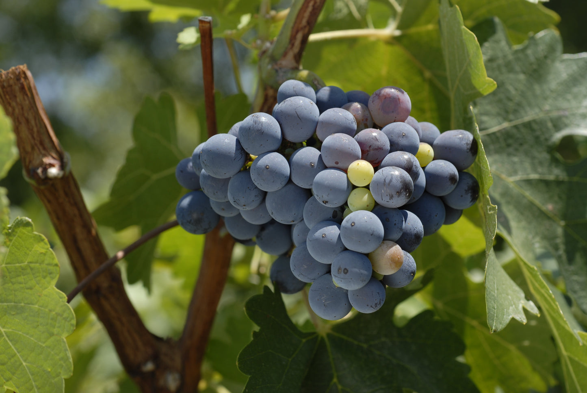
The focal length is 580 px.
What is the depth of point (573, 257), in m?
0.227
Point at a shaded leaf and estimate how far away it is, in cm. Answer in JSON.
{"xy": [351, 352], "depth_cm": 21.0}
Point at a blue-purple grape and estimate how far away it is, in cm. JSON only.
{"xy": [222, 155], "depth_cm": 16.7}
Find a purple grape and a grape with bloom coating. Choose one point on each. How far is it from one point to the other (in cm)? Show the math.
Purple grape: pixel (389, 105), depth ≈ 17.6 cm
Grape with bloom coating: pixel (328, 299), depth ≈ 16.3 cm
Offset across the image ≈ 5.9 cm
Depth offset = 17.6 - 16.3 = 1.3 cm
Distance = √(offset across the image² + depth offset²) = √(5.9² + 1.3²) = 6.0 cm
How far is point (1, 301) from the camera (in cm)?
17.5
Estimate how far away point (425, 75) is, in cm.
26.7
